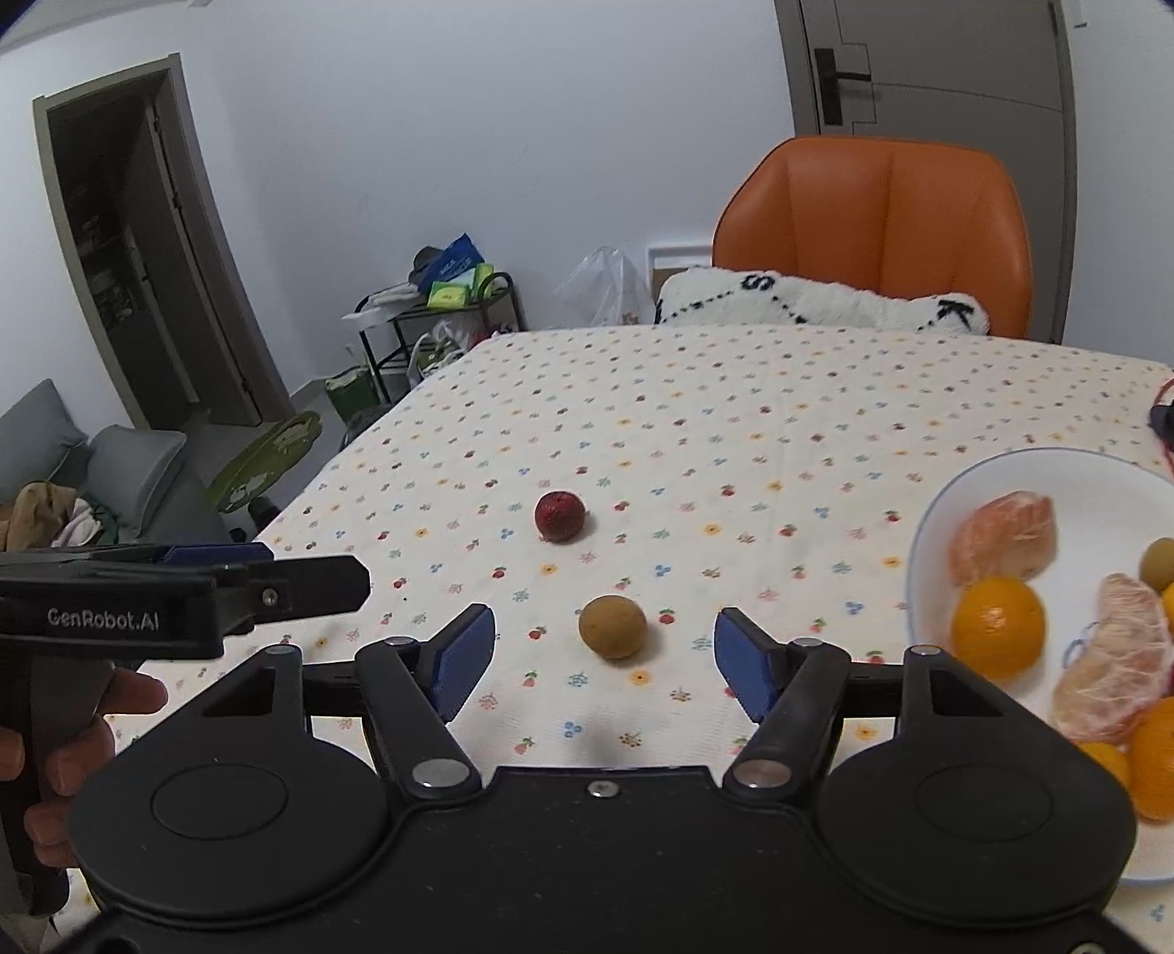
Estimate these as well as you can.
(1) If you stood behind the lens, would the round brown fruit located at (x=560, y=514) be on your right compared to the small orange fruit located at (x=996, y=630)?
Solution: no
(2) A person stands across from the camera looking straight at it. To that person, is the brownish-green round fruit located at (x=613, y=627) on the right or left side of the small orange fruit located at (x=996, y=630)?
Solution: right
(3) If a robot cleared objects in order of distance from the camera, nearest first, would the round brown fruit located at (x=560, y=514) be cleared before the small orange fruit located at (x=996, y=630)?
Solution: no
